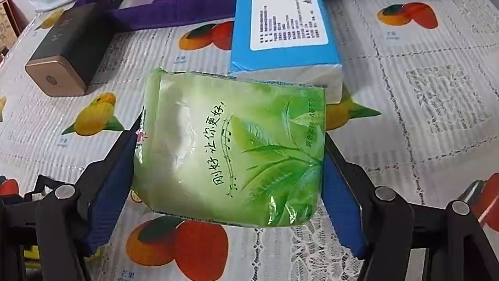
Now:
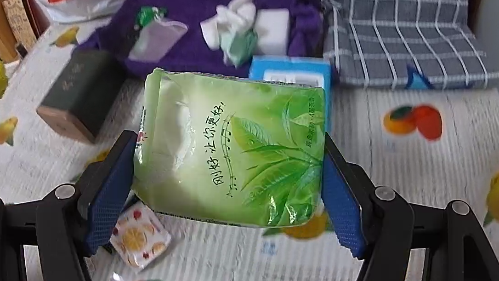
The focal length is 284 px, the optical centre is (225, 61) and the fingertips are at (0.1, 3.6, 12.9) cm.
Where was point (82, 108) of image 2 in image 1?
[73, 54]
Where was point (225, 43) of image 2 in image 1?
out of view
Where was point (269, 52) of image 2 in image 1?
out of view
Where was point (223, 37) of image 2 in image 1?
out of view
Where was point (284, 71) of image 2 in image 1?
out of view
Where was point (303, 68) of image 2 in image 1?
out of view
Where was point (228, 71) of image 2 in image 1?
[216, 2]
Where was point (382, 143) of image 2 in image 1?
[383, 34]
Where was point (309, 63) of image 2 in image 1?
out of view
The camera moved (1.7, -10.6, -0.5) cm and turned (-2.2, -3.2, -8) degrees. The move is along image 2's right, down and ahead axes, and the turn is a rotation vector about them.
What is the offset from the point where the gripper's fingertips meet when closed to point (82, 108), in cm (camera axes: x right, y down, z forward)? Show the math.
Same point in image 1: (73, 54)
Lens distortion: too large to triangulate
Depth by eye ≈ 32.1 cm
Right of the camera ≈ -17.9 cm
Down from the camera ≈ 5.8 cm
From the fingertips = (right, down, depth) - fingertips = (-17.9, 5.8, 32.1) - (0.1, 3.6, 12.9) = (-18.0, 2.2, 19.2) cm
Is that point where the fingertips would close? no
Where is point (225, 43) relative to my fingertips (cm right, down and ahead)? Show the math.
Same point in image 1: out of view, so can't triangulate
Depth by eye ≈ 35.9 cm
Right of the camera = (x - centre x) · depth / focal length = (225 - 225) · 35.9 / 284 = 0.0 cm
Down from the camera = (y - centre y) · depth / focal length = (43 - 61) · 35.9 / 284 = -2.3 cm
From the fingertips = (right, down, depth) - fingertips = (0.0, -2.3, 35.9) - (0.1, 3.6, 12.9) = (-0.1, -5.9, 23.0) cm
Is that point where the fingertips would close? no
